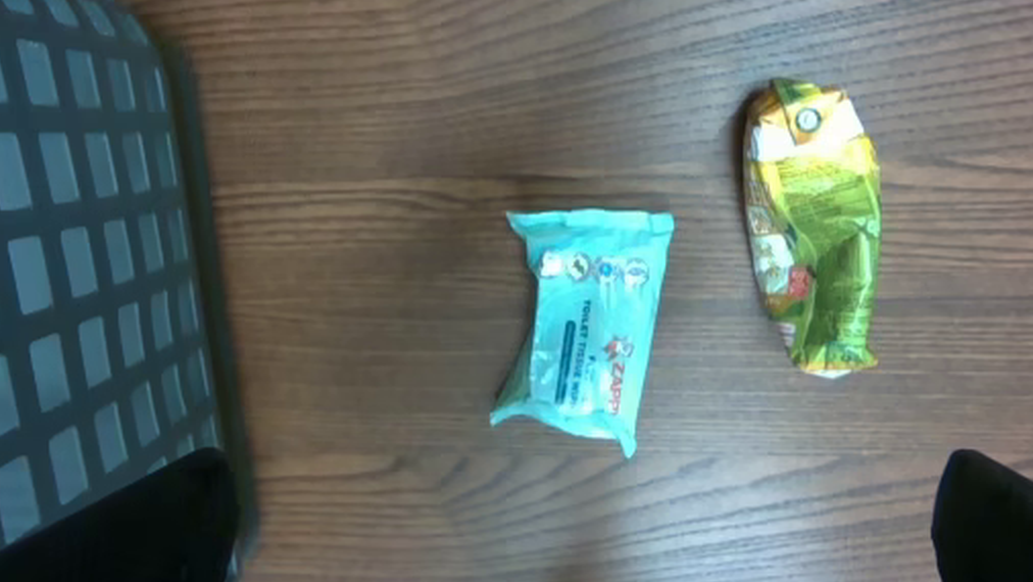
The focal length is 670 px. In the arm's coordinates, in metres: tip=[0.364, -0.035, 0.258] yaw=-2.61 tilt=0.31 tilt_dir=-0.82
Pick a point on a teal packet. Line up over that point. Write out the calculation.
Teal packet: at (597, 250)
Where the gripper would land: (606, 244)
Error right in the image ≈ -0.005 m
Error up in the image ≈ -0.003 m
Image right, in the arm's axes = (cos(yaw), sin(yaw)) = (cos(-2.61), sin(-2.61)) = (-0.862, -0.507)
Image up, in the arm's axes = (-sin(yaw), cos(yaw)) = (0.507, -0.862)
Move = error right · image right + error up · image up = -0.005 · (-0.862, -0.507) + (-0.003) · (0.507, -0.862) = (0.003, 0.005) m
Target = tip + move = (0.364, -0.035) + (0.003, 0.005) = (0.367, -0.030) m
Length of the move = √(0.003² + 0.005²) = 0.006 m
Already lined up (within 0.02 m)? 0.006 < 0.02, so yes
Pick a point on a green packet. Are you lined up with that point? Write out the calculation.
Green packet: at (809, 152)
Where the gripper would land: (606, 244)
Error right in the image ≈ 0.089 m
Error up in the image ≈ 0.047 m
Image right, in the arm's axes = (cos(yaw), sin(yaw)) = (cos(-2.61), sin(-2.61)) = (-0.862, -0.507)
Image up, in the arm's axes = (-sin(yaw), cos(yaw)) = (0.507, -0.862)
Move = error right · image right + error up · image up = 0.089 · (-0.862, -0.507) + 0.047 · (0.507, -0.862) = (-0.053, -0.086) m
Target = tip + move = (0.364, -0.035) + (-0.053, -0.086) = (0.311, -0.121) m
Length of the move = √((-0.053)² + (-0.086)²) = 0.101 m
Lined up (within 0.02 m)? 0.101 ≥ 0.02, so no
